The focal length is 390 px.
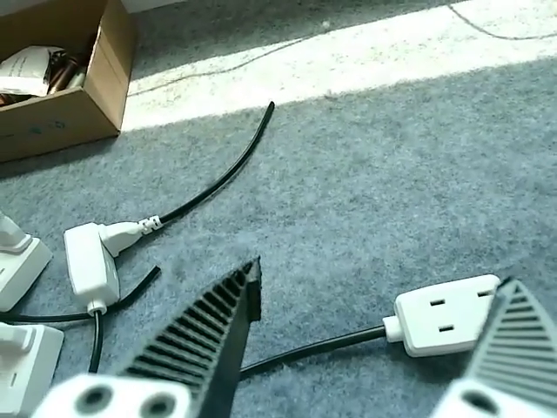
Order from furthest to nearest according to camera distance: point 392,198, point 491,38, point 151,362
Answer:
point 491,38 → point 392,198 → point 151,362

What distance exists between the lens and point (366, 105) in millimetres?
283

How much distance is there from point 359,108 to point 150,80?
0.645ft

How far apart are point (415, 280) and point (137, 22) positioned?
384 mm

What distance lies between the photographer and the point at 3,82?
351mm

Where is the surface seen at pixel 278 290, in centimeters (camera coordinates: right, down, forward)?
(0.0, 4.7, 22.5)

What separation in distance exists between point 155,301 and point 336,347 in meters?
0.113

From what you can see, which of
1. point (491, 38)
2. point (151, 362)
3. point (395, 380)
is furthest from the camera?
point (491, 38)

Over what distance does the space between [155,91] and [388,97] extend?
0.202 m

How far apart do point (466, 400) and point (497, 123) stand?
0.738ft

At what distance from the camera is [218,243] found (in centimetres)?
25.2

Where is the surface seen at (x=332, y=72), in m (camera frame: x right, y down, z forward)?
(0.042, -0.107, 0.310)

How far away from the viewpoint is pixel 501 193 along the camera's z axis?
0.224 meters

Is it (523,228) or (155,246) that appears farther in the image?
(155,246)

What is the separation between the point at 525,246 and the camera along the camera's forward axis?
0.206 m

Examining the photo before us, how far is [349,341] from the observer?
0.645ft

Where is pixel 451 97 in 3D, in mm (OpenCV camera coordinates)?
(118, -75, 269)

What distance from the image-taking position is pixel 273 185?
10.46 inches

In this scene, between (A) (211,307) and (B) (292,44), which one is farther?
(B) (292,44)

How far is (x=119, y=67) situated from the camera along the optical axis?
0.354m

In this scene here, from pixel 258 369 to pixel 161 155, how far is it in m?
0.180

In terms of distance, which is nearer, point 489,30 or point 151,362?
point 151,362

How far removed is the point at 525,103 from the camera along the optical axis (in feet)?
0.829
